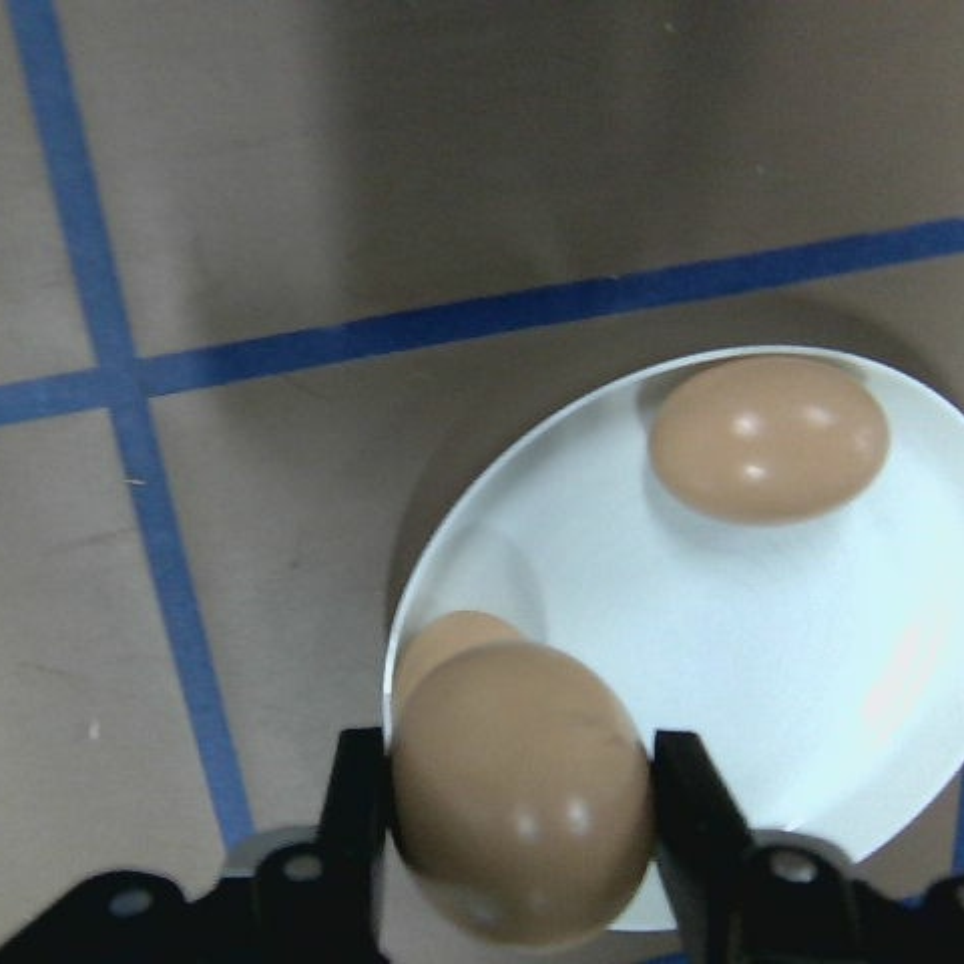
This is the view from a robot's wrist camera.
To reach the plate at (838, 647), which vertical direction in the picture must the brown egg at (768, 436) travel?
down
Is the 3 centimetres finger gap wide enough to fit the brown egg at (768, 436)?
no
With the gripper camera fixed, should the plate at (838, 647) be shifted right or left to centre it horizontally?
left
